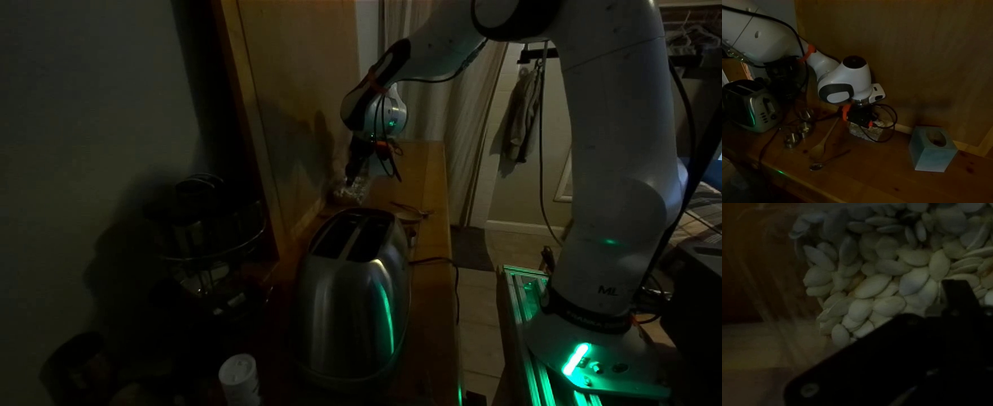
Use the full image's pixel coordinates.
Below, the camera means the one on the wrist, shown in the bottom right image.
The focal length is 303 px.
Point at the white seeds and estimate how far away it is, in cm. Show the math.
Pixel: (914, 280)
Endpoints: (899, 290), (928, 272)
Size in the image = sqrt((928 - 899)^2 + (290 - 272)^2) = 34 px
True size: about 2.0 cm
Distance from the camera = focal length * true size / size in the image = 303 * 2.0 / 34 = 17.8 cm
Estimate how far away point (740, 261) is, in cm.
21.5
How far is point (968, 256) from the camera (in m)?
0.165
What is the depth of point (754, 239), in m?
0.202
